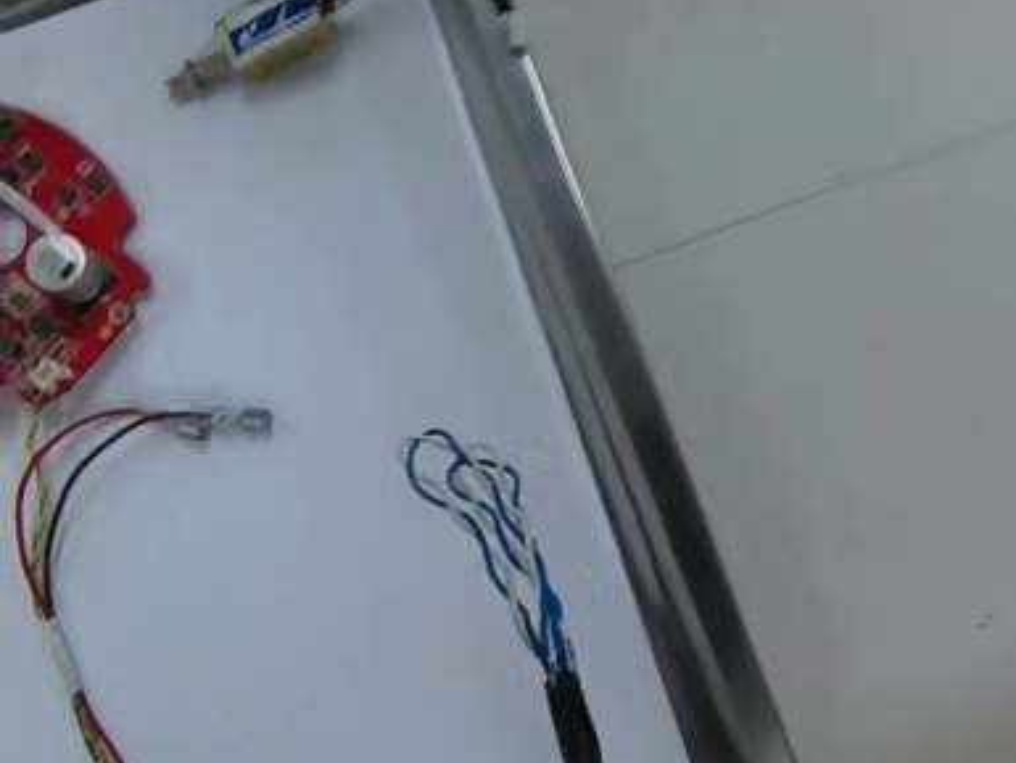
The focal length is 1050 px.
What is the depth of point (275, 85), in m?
0.304
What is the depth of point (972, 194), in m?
0.309
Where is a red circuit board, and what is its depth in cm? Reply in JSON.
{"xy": [40, 178], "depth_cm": 30.1}
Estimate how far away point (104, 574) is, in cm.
31.2
